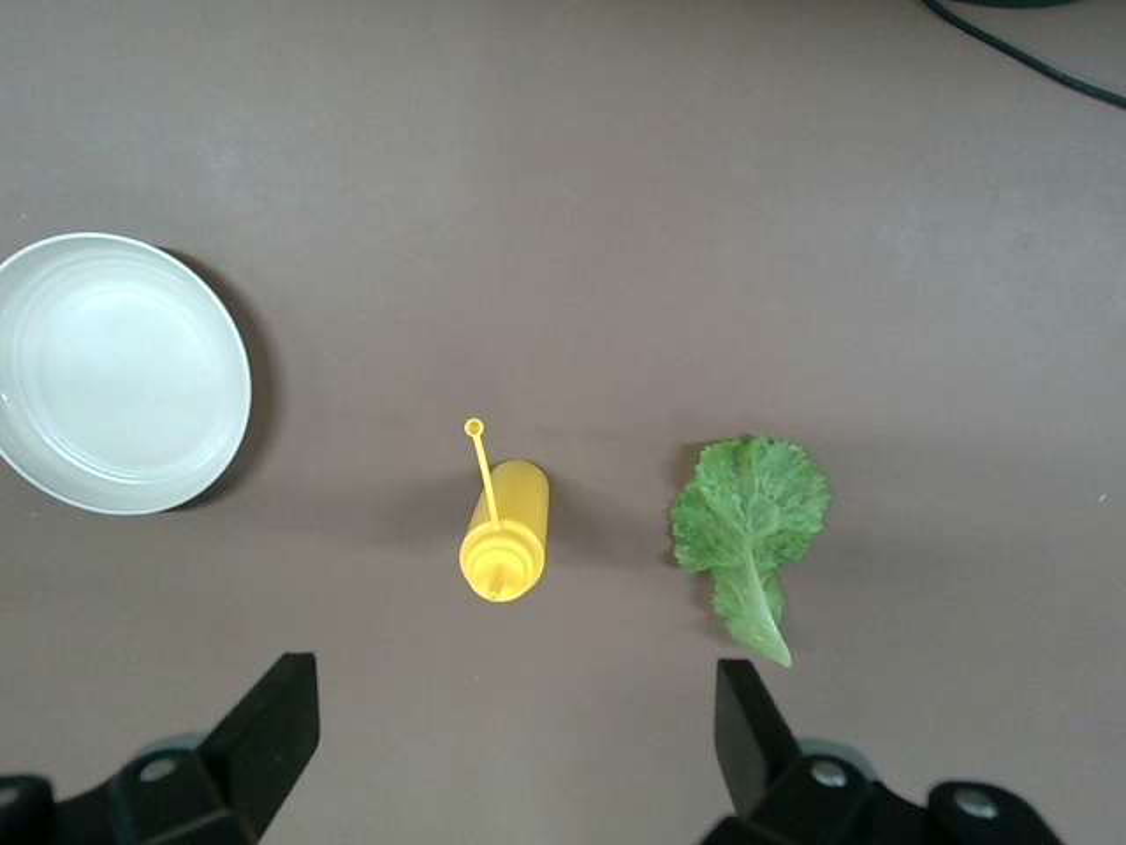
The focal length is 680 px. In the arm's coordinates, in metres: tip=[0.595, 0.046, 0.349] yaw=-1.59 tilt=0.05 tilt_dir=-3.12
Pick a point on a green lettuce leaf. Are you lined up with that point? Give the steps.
Green lettuce leaf: pixel (748, 514)
Where the gripper would land: (547, 427)
Offset right in the picture ≈ 0.148 m
Offset up in the picture ≈ -0.065 m
Picture right, in the arm's axes = (cos(yaw), sin(yaw)) = (cos(-1.59), sin(-1.59)) = (-0.019, -1.000)
Picture up, in the arm's axes = (-sin(yaw), cos(yaw)) = (1.000, -0.019)
Move = offset right · picture right + offset up · picture up = 0.148 · (-0.019, -1.000) + (-0.065) · (1.000, -0.019) = (-0.068, -0.147) m
New position = tip + move = (0.595, 0.046) + (-0.068, -0.147) = (0.527, -0.101) m
Length of the move = √((-0.068)² + (-0.147)²) = 0.162 m
Lined up (within 0.02 m)? 0.162 ≥ 0.02, so no
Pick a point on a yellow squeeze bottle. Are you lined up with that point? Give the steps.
Yellow squeeze bottle: pixel (505, 537)
Where the gripper would land: (547, 427)
Offset right in the picture ≈ -0.020 m
Offset up in the picture ≈ -0.036 m
Picture right, in the arm's axes = (cos(yaw), sin(yaw)) = (cos(-1.59), sin(-1.59)) = (-0.019, -1.000)
Picture up, in the arm's axes = (-sin(yaw), cos(yaw)) = (1.000, -0.019)
Move = offset right · picture right + offset up · picture up = -0.020 · (-0.019, -1.000) + (-0.036) · (1.000, -0.019) = (-0.036, 0.021) m
New position = tip + move = (0.595, 0.046) + (-0.036, 0.021) = (0.559, 0.067) m
Length of the move = √((-0.036)² + 0.021²) = 0.042 m
Lined up (within 0.02 m)? 0.042 ≥ 0.02, so no
